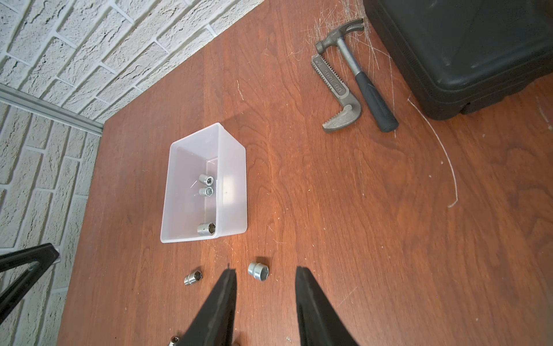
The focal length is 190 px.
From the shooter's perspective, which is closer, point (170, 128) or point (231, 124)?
point (231, 124)

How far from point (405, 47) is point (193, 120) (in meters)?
0.393

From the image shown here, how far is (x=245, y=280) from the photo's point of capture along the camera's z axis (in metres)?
0.272

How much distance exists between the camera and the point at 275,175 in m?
0.287

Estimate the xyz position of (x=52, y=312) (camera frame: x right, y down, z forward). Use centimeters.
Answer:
(-64.0, 39.8, 57.7)

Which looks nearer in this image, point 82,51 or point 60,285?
point 82,51

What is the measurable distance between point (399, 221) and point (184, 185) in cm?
30.2

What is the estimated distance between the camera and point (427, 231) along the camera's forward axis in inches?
7.43

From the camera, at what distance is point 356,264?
21.0 centimetres

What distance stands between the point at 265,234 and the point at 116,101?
741 millimetres

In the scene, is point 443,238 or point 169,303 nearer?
point 443,238

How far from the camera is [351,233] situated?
219 millimetres

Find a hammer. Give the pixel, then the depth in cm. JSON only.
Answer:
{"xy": [356, 72], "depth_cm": 24.5}

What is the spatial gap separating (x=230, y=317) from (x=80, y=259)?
745 millimetres

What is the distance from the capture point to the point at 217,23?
0.465 meters

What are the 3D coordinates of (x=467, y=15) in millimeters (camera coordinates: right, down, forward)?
(168, -120, 162)

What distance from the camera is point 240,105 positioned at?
0.367m

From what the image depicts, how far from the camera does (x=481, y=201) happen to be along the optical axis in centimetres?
17.8
